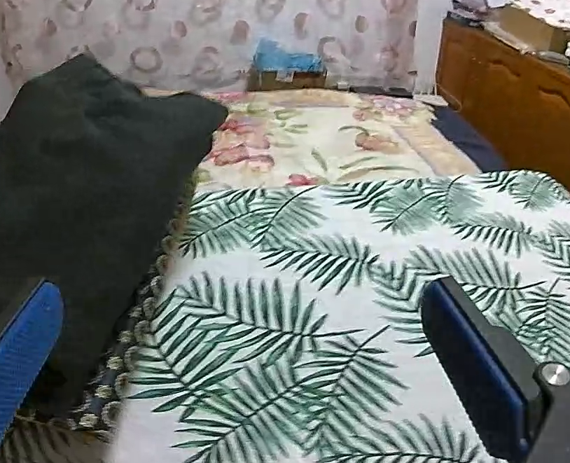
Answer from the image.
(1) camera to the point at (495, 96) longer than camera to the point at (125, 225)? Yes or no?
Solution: yes
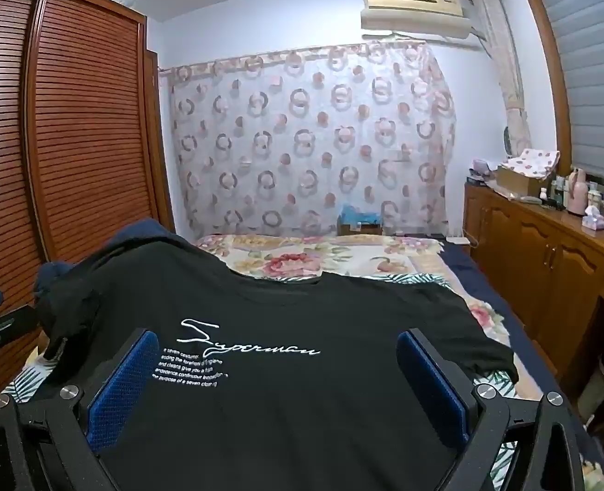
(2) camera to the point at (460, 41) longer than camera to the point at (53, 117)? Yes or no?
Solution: yes
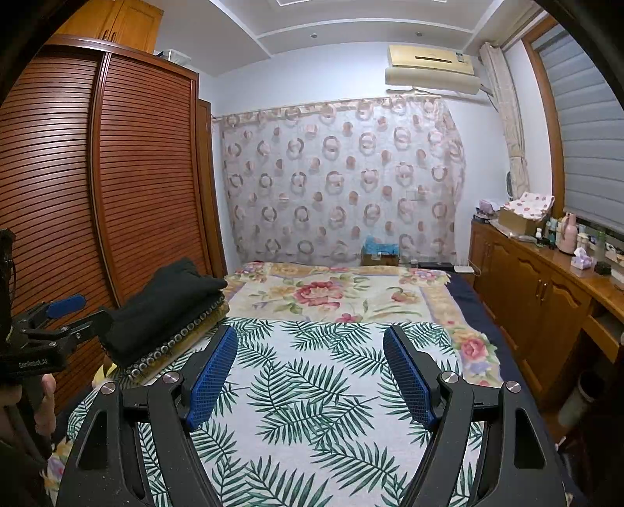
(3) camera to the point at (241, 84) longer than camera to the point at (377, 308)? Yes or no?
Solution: yes
